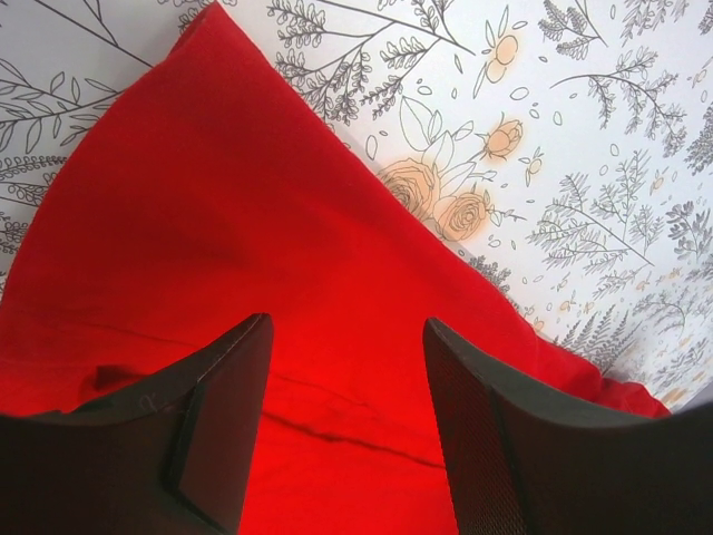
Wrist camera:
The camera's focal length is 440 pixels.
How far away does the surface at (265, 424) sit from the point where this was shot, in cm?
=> 22.8 cm
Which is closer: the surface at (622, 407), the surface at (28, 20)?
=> The surface at (28, 20)
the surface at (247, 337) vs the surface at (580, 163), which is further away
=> The surface at (580, 163)
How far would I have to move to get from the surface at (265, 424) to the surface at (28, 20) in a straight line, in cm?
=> 19.0 cm
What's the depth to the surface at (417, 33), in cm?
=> 14.9 cm
